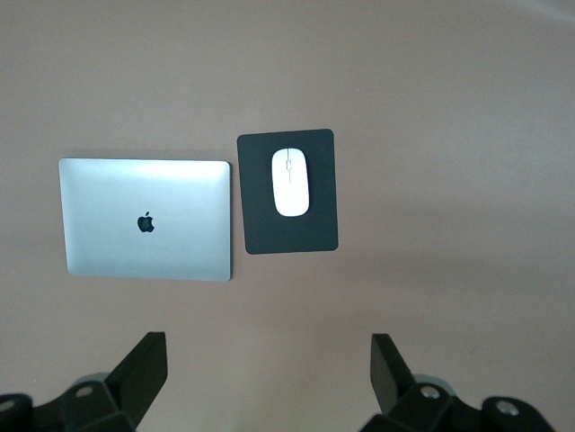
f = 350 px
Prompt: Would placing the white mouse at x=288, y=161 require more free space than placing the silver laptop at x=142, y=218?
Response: no

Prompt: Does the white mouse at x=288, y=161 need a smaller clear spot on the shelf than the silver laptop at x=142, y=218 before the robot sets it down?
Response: yes

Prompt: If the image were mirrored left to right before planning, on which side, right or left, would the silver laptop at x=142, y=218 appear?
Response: right

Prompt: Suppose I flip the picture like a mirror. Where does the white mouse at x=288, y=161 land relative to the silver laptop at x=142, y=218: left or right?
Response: left

